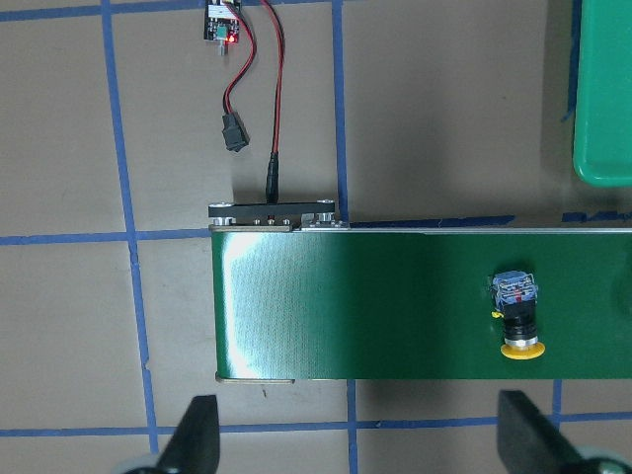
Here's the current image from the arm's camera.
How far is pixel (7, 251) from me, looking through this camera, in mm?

Around 522 mm.

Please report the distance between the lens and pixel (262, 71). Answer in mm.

Around 483 mm.

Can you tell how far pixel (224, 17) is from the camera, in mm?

Around 466 mm.

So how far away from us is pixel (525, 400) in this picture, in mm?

Around 136 mm.

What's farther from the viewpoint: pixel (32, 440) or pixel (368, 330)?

Pixel (32, 440).

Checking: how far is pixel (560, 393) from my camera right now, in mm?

Around 535 mm.

